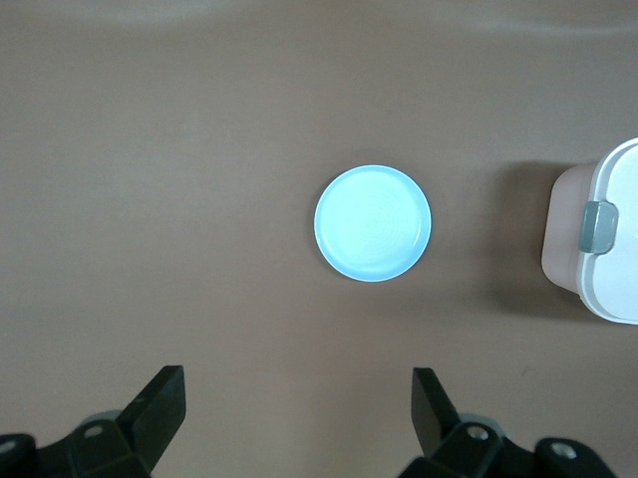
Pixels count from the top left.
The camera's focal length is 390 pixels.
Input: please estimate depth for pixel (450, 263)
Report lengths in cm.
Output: 63.9 cm.
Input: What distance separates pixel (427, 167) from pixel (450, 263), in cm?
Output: 16.2 cm.
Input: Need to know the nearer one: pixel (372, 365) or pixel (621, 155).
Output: Pixel (621, 155).
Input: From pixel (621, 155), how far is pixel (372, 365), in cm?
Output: 46.3 cm.
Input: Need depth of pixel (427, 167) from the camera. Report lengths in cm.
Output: 62.4 cm.
